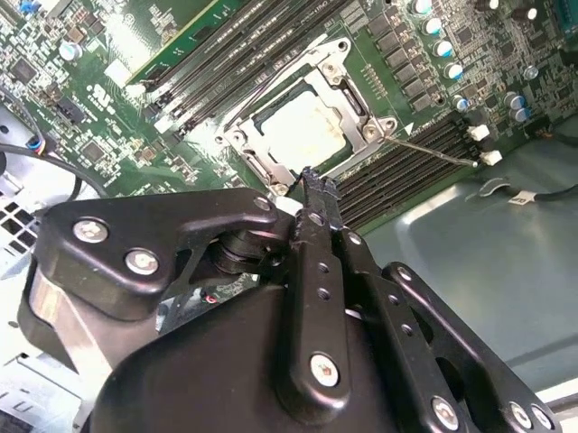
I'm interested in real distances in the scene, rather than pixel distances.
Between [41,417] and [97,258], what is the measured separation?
0.27m

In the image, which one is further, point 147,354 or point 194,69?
point 194,69

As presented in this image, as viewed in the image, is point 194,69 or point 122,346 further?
point 194,69

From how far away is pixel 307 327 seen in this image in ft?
0.23

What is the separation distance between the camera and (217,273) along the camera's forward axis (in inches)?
4.20

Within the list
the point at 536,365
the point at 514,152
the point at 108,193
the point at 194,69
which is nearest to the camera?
the point at 536,365

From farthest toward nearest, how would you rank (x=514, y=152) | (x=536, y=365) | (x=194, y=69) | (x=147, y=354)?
(x=514, y=152)
(x=194, y=69)
(x=536, y=365)
(x=147, y=354)

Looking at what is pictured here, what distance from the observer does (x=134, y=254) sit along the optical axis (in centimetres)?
7.0

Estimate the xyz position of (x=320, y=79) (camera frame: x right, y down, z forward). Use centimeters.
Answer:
(1.9, -7.8, 20.6)

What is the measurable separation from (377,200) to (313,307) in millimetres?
186

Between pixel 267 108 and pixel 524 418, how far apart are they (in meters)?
0.19

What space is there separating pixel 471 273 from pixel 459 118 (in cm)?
9.5

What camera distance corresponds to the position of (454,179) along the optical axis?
24.3cm

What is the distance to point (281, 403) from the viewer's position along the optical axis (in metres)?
0.06

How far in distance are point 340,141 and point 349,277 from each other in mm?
135

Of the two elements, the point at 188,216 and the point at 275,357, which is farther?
the point at 188,216

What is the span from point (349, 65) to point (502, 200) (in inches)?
4.80

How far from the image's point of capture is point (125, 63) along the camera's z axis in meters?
0.21

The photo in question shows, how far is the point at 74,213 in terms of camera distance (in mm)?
71

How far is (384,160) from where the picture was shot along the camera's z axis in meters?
0.23

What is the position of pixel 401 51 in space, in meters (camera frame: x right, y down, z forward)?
(0.064, -0.091, 0.198)

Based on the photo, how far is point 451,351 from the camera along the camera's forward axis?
97 millimetres

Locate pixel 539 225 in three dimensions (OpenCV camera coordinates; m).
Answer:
(0.132, 0.006, 0.186)
